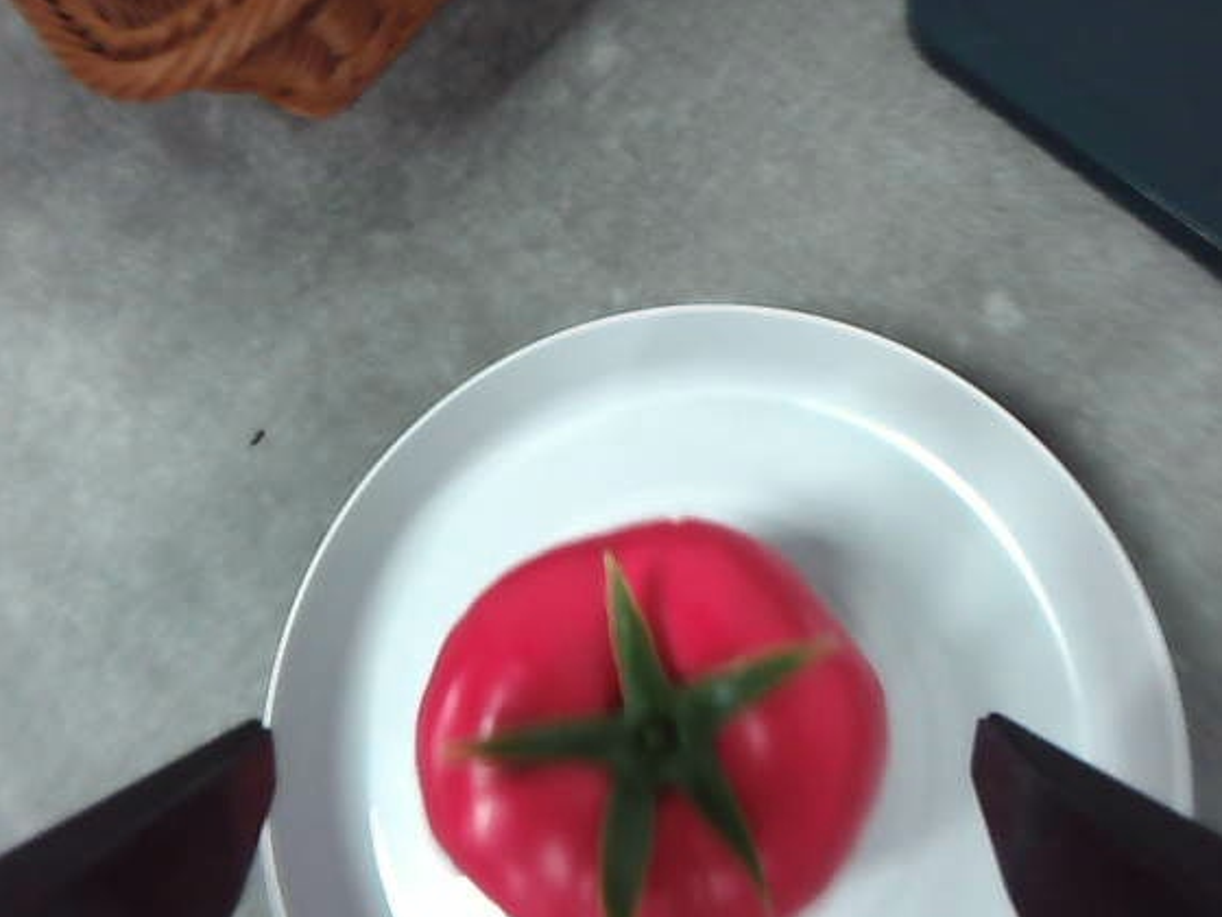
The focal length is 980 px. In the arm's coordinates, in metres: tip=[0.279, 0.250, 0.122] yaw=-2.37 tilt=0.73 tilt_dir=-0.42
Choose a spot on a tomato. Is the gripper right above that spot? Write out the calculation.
Tomato: pixel (651, 745)
Spot straight below the gripper: (689, 762)
Offset right in the picture ≈ -0.006 m
Offset up in the picture ≈ 0.003 m
Picture right, in the arm's axes = (cos(yaw), sin(yaw)) = (cos(-2.37), sin(-2.37)) = (-0.717, -0.697)
Picture up, in the arm's axes = (-sin(yaw), cos(yaw)) = (0.697, -0.717)
Move = offset right × picture right + offset up × picture up = -0.006 × (-0.717, -0.697) + 0.003 × (0.697, -0.717) = (0.006, 0.002) m
New position = tip + move = (0.279, 0.250) + (0.006, 0.002) = (0.285, 0.252) m
Distance to move = √(0.006² + 0.002²) = 0.006 m
Lined up (within 0.02 m)? 0.006 < 0.02, so yes
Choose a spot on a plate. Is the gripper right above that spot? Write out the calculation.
Plate: pixel (956, 560)
Spot straight below the gripper: (689, 762)
Offset right in the picture ≈ 0.043 m
Offset up in the picture ≈ 0.044 m
Picture right, in the arm's axes = (cos(yaw), sin(yaw)) = (cos(-2.37), sin(-2.37)) = (-0.717, -0.697)
Picture up, in the arm's axes = (-sin(yaw), cos(yaw)) = (0.697, -0.717)
Move = offset right × picture right + offset up × picture up = 0.043 × (-0.717, -0.697) + 0.044 × (0.697, -0.717) = (0.000, -0.062) m
New position = tip + move = (0.279, 0.250) + (0.000, -0.062) = (0.279, 0.188) m
Distance to move = √(0.000² + (-0.062)²) = 0.062 m
Lined up (within 0.02 m)? 0.062 ≥ 0.02, so no
